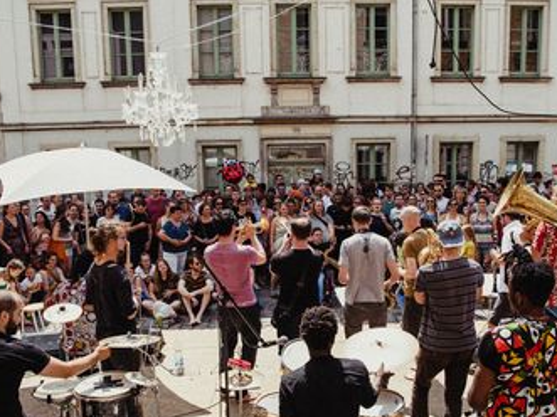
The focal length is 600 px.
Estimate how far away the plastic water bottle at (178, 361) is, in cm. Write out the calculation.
Opposite edges: (178, 349), (177, 376)
Actual span ~ 34.3 cm
Span in pixels = sqrt((178 - 177)**2 + (376 - 349)**2) = 27 px
Depth = focal length * actual span / span in pixels = 600 * 34.3 / 27 = 762.2 cm
